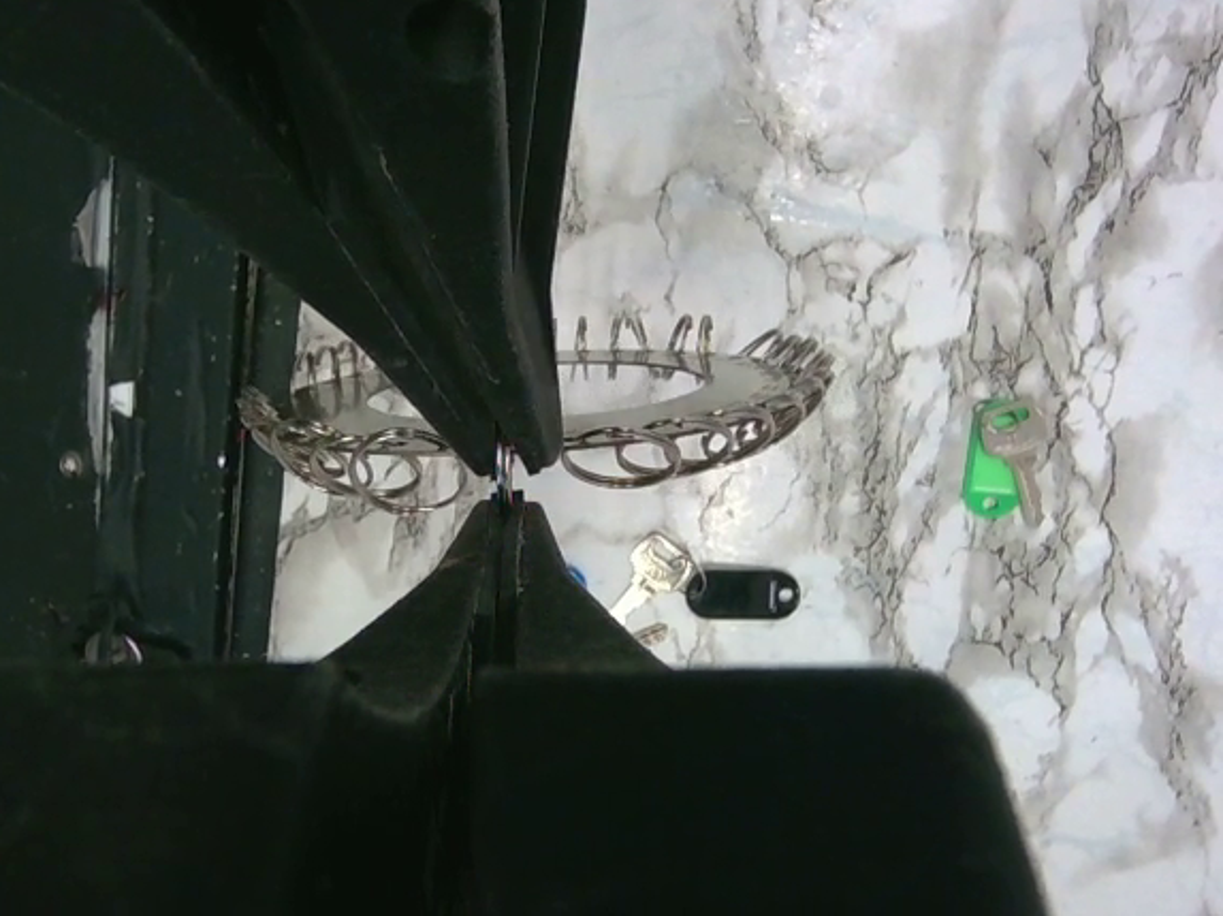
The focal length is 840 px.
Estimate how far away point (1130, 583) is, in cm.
34.0
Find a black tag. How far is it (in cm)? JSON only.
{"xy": [722, 594], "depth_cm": 36.0}
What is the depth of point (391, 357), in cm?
11.3
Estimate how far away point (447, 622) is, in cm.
9.1
